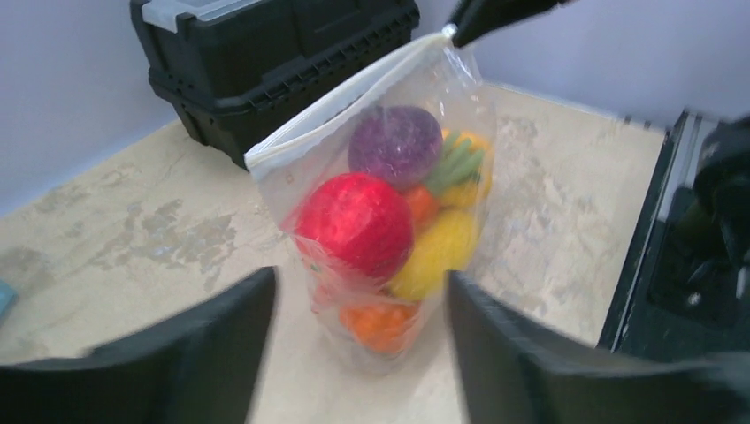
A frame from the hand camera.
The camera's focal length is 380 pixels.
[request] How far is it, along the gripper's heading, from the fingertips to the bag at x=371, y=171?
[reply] 0.120 meters
